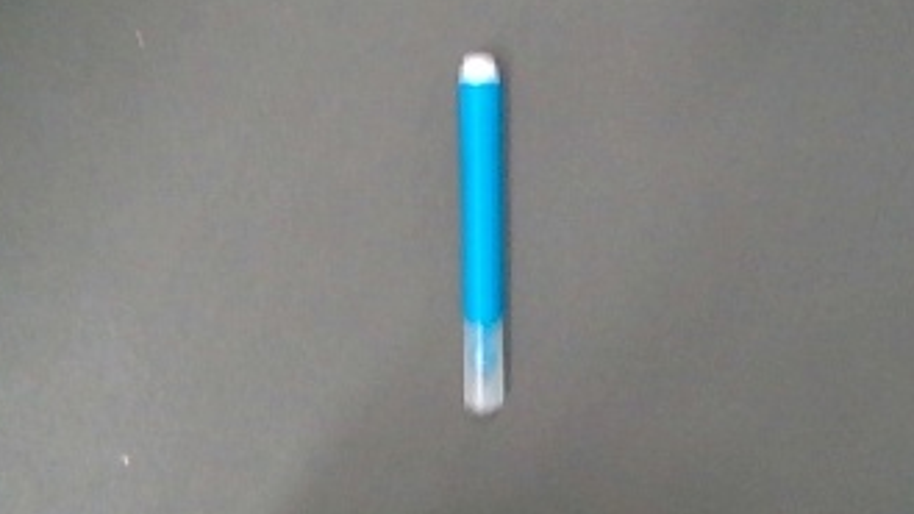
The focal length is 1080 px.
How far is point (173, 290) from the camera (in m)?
0.417
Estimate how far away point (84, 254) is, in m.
0.414
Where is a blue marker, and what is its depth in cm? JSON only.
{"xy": [476, 95], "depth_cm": 39.2}
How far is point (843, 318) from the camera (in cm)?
42.0
